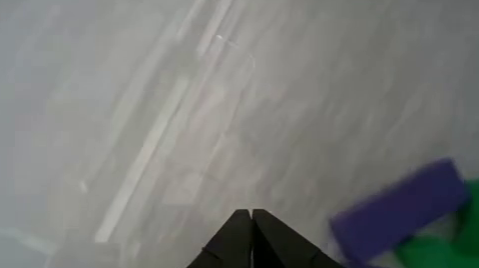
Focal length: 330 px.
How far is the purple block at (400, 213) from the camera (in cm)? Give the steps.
Actual size ≈ 2.7 cm
Opposite edges: (387, 188), (412, 233)
Size in the image = √((412 - 387)² + (233 - 188)²) = 51 px
Depth = focal length × actual size / size in the image = 330 × 2.7 / 51 = 17.5 cm
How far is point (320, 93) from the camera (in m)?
0.198
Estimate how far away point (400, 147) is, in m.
0.198
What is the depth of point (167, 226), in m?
0.171
